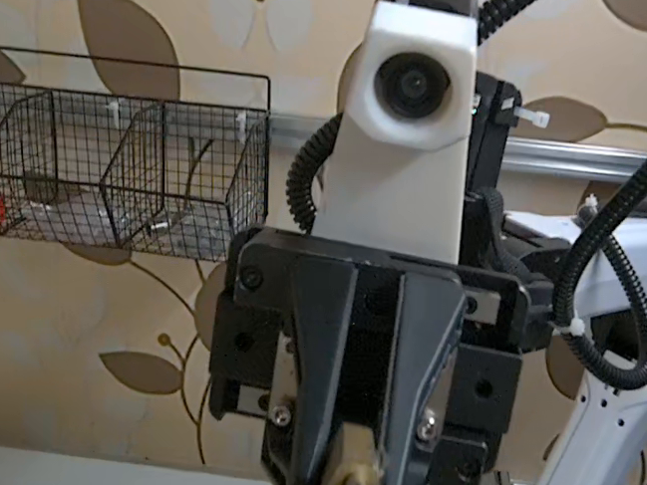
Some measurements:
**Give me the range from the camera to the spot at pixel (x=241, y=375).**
It's 22.6 centimeters away.

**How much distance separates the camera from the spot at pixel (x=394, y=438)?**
It's about 15.9 centimeters away.

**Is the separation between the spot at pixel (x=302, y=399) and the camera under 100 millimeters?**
no

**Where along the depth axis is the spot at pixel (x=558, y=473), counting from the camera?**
Close to 51.6 centimeters.

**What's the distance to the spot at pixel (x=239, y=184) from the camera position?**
Its depth is about 69.5 centimeters.

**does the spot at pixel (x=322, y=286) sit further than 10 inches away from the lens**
no

